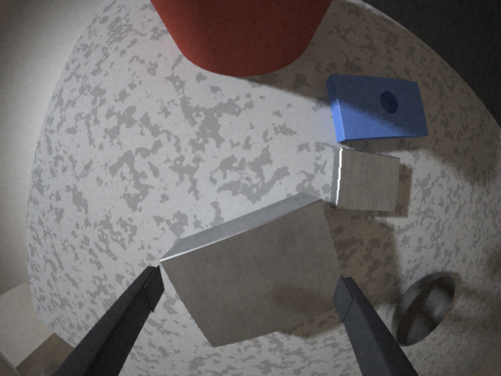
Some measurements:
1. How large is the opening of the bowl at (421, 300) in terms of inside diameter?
9 cm.
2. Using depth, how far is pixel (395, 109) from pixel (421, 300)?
21 cm.
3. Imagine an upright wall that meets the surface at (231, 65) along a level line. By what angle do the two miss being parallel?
1°.
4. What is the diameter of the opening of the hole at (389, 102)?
2 cm.
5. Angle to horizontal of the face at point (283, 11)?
90°.
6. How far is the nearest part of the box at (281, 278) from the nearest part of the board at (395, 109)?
5 cm.
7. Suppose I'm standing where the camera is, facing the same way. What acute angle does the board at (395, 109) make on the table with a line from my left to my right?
8°.
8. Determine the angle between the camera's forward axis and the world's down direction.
4°.
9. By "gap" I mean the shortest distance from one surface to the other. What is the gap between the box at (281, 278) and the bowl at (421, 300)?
8 cm.
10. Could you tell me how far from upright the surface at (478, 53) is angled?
0°.
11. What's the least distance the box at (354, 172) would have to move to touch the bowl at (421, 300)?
8 cm.
